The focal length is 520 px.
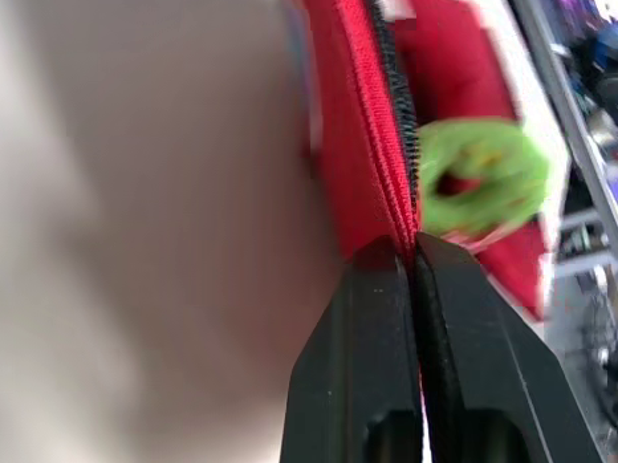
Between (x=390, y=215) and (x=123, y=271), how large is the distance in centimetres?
8.2

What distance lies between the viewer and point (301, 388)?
0.209 ft

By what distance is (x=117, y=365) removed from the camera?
13.2cm

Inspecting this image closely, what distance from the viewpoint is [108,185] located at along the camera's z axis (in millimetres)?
142

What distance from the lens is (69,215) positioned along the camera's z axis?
131 mm

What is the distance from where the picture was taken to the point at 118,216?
14.1 centimetres

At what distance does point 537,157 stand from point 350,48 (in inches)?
5.21

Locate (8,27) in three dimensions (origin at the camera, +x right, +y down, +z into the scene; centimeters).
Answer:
(-7.3, -5.0, 13.0)

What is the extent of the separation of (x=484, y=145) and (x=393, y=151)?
115 mm

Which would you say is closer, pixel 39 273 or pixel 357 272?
pixel 357 272

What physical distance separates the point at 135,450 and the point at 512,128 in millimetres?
162

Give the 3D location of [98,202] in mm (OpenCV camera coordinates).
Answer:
(-53, -8, 138)

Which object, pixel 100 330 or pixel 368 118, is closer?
pixel 368 118

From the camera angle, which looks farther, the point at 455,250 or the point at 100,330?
the point at 100,330

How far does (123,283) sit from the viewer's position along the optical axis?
0.457 ft

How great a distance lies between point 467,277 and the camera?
2.92 inches

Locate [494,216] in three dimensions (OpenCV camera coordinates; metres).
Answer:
(0.070, -0.005, 0.192)

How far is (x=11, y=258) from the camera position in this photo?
4.63 inches

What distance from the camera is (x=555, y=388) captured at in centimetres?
6.0

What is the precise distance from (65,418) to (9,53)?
0.086 m

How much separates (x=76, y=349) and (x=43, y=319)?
11 millimetres
